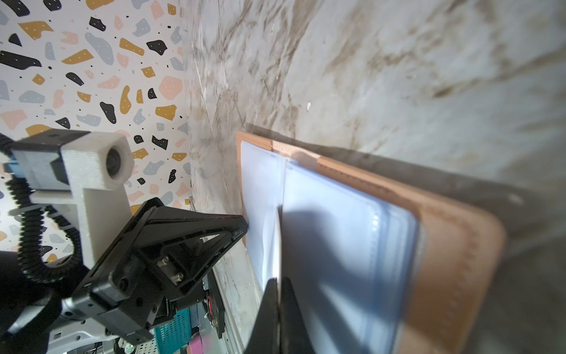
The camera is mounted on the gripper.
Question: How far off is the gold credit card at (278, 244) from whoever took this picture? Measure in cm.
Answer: 11.4 cm.

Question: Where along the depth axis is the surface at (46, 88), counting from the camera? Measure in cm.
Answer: 44.3 cm.

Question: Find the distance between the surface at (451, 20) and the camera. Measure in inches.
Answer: 1.9 in.

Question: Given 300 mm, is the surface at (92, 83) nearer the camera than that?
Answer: Nope.

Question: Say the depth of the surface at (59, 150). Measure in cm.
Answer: 10.8 cm.

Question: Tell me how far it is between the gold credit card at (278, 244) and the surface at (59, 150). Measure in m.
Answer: 0.130 m.

